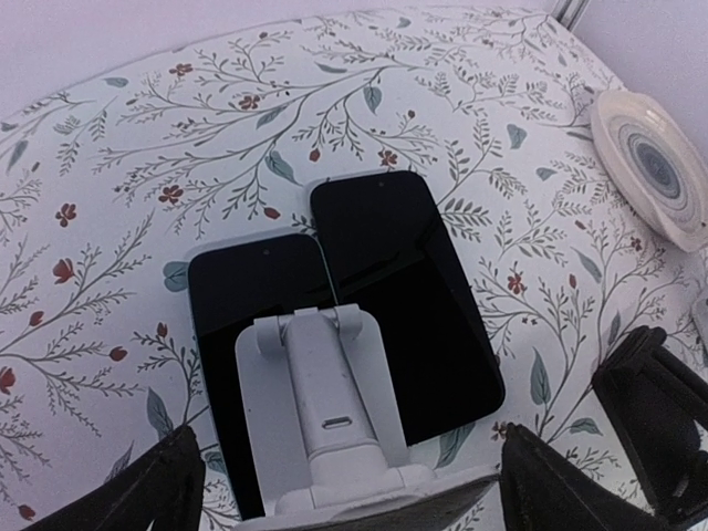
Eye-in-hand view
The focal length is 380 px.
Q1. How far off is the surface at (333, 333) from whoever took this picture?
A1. Estimated at 14 cm.

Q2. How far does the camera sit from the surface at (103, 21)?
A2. I'd say 21 cm.

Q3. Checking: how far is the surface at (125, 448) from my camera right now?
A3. Close to 14 cm.

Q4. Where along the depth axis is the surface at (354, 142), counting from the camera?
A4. Close to 24 cm.

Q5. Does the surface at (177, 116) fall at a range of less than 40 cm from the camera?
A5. yes

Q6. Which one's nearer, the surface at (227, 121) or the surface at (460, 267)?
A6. That would be the surface at (460, 267).

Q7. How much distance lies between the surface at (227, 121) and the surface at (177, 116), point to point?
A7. The distance is about 4 cm.

